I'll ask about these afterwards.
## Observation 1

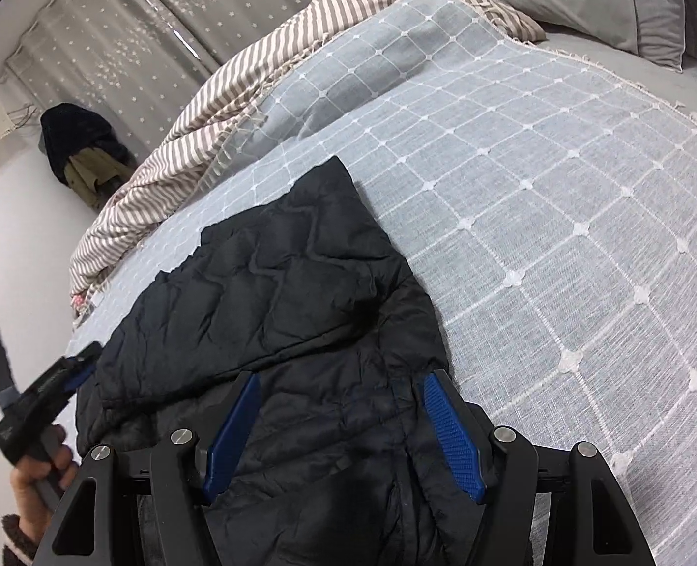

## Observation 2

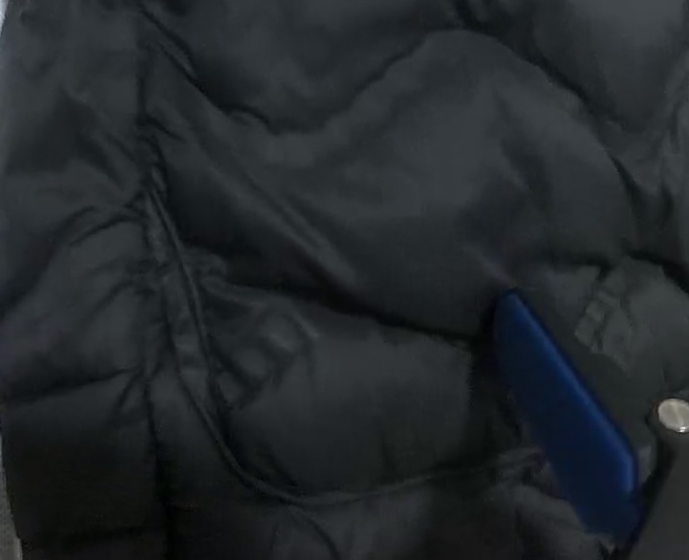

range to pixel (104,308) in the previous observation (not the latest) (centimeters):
70.0
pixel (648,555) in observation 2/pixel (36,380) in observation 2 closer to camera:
pixel (648,555) in observation 2
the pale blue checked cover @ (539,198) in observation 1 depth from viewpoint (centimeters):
21.7
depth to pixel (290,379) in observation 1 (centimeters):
19.6
